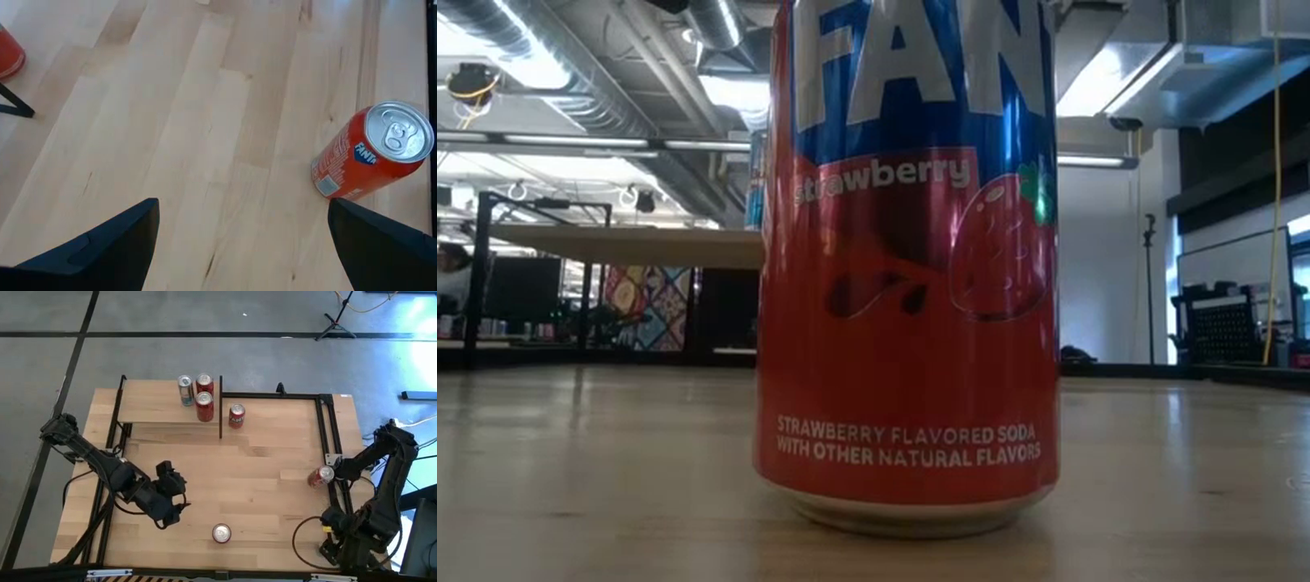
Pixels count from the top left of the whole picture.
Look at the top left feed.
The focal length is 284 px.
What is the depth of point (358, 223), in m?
0.085
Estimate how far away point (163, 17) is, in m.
0.428
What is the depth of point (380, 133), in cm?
22.1
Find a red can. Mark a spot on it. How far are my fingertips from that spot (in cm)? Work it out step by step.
Where the fingertips would meet: at (241, 209), depth ≈ 11.0 cm
Red can: at (373, 150), depth ≈ 21.8 cm
Forward = object depth - fingertip depth = 21.8 - 11.0 = 10.8 cm
Right of the fingertips ≈ 11.3 cm
Down from the fingertips ≈ -2.6 cm
Total distance = √(forward² + right² + down²) = √(10.8² + 11.3² + (-2.6)²) = 15.8 cm
